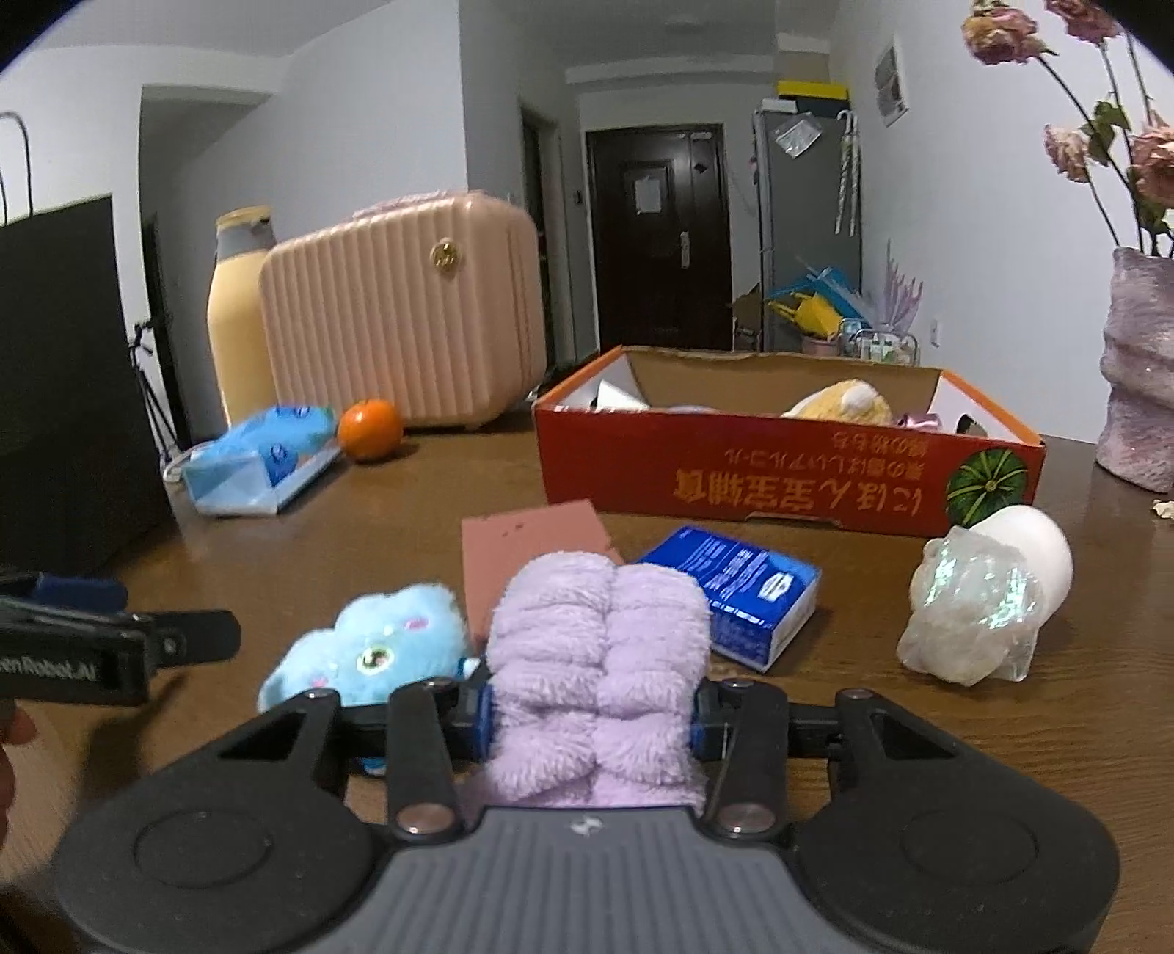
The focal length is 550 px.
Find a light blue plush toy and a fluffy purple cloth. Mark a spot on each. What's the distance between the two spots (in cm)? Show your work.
Light blue plush toy: at (371, 646), depth ≈ 18.6 cm
Fluffy purple cloth: at (599, 654), depth ≈ 11.0 cm
Offset across the image ≈ 8.3 cm
Depth offset = 18.6 - 11.0 = 7.6 cm
Total distance = sqrt(offset across the image^2 + depth offset^2) = sqrt(8.3^2 + 7.6^2) = 11.3 cm
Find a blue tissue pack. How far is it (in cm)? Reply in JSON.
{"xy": [734, 588], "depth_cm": 22.5}
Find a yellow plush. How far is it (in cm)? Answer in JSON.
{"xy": [844, 401], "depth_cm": 30.9}
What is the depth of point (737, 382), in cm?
50.2
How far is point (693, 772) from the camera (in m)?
0.10
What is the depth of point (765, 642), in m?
0.20
